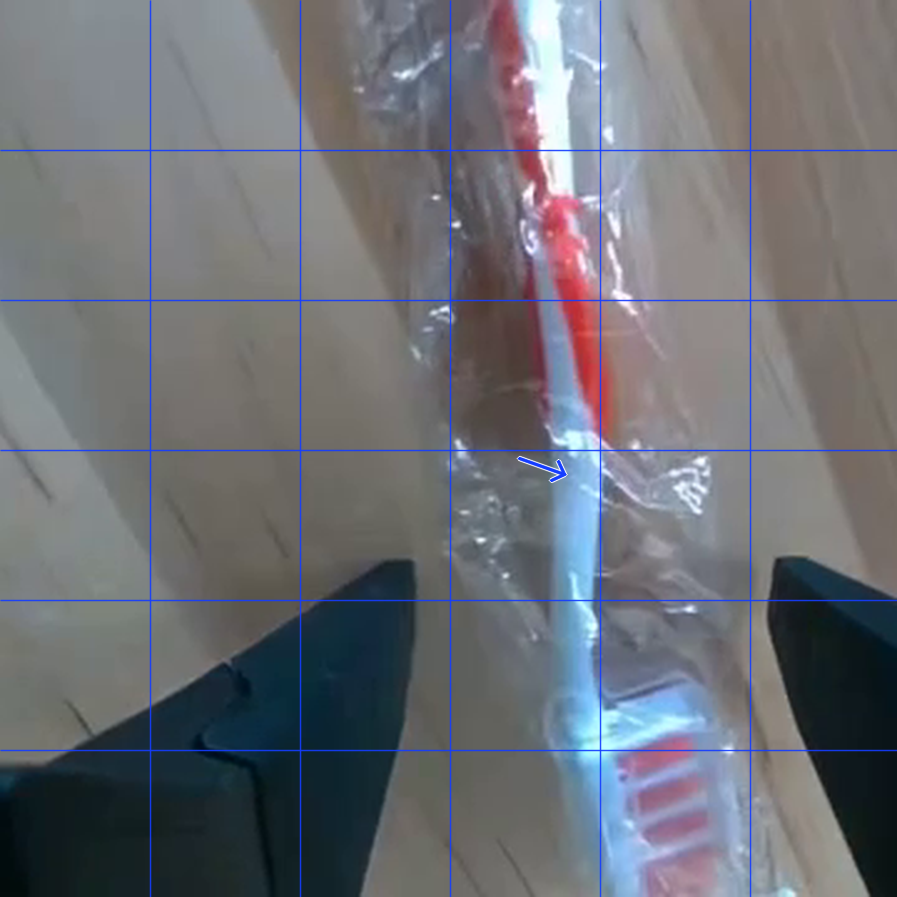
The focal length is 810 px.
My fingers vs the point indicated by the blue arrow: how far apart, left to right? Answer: left: 0.006 m
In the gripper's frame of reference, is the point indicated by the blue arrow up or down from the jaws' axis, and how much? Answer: up: 0.018 m
